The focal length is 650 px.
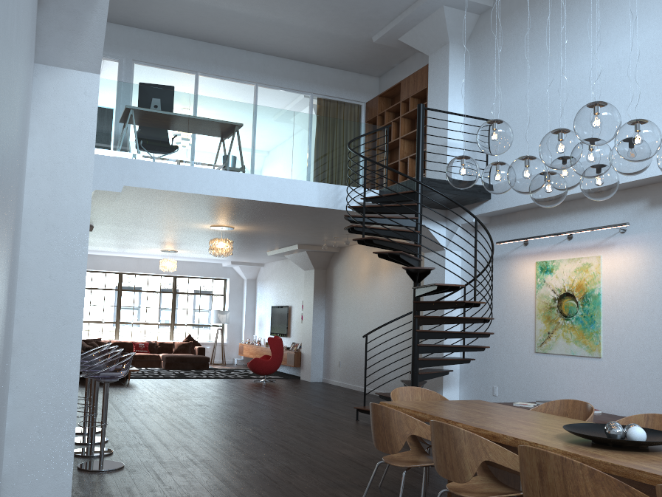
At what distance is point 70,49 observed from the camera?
312 cm

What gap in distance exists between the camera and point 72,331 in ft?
10.1

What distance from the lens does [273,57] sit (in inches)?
491

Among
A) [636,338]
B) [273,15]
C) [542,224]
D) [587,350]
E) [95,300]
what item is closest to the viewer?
[636,338]

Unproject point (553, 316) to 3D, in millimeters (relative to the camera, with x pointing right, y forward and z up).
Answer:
(2849, 8418, -870)

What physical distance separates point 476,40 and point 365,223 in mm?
3752

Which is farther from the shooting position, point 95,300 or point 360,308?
point 95,300

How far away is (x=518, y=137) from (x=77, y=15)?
7.41m

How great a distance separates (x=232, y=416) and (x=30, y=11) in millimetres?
7578

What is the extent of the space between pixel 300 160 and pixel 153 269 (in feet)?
35.1

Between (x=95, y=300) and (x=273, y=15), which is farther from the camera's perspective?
(x=95, y=300)

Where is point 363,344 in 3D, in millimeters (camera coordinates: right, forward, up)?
(650, 13124, -1928)

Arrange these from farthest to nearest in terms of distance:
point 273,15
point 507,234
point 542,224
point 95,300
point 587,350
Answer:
1. point 95,300
2. point 273,15
3. point 507,234
4. point 542,224
5. point 587,350

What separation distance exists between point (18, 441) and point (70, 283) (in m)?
0.75

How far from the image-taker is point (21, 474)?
2.93m

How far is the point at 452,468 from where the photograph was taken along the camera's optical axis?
3.57 meters

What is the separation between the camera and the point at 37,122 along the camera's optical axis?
3.09 meters

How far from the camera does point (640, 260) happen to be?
7306 mm

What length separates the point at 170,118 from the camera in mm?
8663

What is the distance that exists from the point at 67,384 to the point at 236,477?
2899 millimetres

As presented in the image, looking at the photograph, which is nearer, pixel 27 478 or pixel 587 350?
pixel 27 478

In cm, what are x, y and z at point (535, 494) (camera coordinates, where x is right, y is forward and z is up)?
(93, 298, -112)

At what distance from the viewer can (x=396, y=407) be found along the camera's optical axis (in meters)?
4.93
